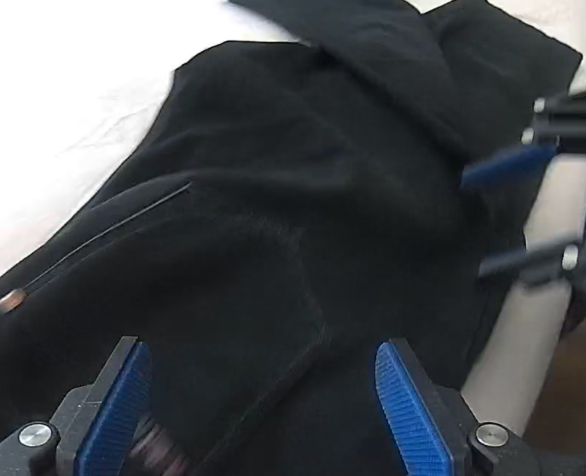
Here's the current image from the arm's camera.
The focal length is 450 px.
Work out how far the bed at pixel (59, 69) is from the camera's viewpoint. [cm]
39.5 centimetres.
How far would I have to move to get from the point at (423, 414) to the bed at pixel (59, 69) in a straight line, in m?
0.455 metres.
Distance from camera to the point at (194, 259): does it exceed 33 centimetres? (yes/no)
No.
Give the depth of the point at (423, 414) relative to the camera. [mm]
91 millimetres.
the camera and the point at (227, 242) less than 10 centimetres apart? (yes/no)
No.
